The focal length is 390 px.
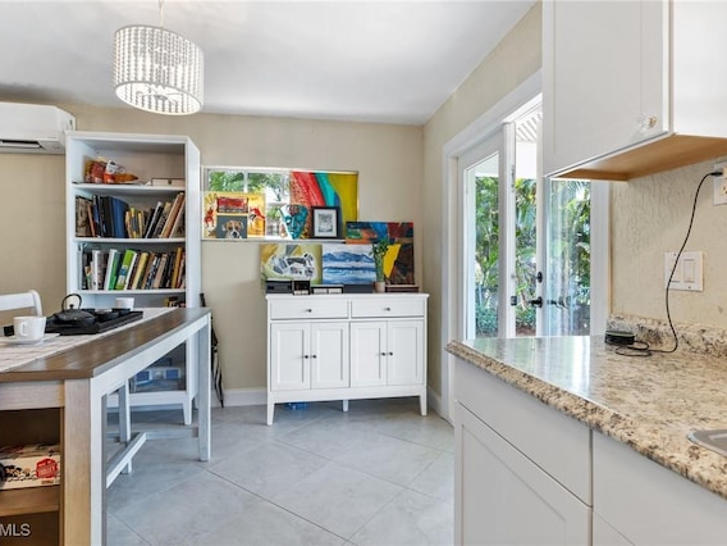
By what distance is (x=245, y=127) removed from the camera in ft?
10.4

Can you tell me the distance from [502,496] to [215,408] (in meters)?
2.65

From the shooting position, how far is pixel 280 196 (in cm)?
327

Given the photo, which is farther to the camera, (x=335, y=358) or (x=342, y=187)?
(x=342, y=187)

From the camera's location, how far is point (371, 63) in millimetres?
2395

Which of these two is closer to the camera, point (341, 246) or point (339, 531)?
point (339, 531)

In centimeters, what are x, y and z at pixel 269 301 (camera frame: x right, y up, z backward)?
(-67, -20, -276)

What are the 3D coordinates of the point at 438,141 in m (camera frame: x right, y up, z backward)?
(0.59, 1.04, -3.09)

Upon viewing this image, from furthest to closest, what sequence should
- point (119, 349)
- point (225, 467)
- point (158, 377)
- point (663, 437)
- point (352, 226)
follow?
point (352, 226) → point (158, 377) → point (225, 467) → point (119, 349) → point (663, 437)

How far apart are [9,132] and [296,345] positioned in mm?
2454

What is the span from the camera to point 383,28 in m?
2.05

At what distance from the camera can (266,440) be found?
2531mm

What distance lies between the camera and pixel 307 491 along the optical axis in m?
1.95

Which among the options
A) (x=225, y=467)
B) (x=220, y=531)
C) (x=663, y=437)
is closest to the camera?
(x=663, y=437)

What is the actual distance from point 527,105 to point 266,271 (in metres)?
2.18

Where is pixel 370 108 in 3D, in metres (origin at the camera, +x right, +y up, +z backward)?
(0.05, 1.30, -3.07)

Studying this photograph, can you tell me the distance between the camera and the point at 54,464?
45.6 inches

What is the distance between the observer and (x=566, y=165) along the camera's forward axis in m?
1.23

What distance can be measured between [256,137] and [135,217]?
3.71 ft

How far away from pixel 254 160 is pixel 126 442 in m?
2.19

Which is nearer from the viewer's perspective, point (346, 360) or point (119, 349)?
point (119, 349)

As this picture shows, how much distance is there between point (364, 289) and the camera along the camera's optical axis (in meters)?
3.25

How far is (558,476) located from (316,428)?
2.18m
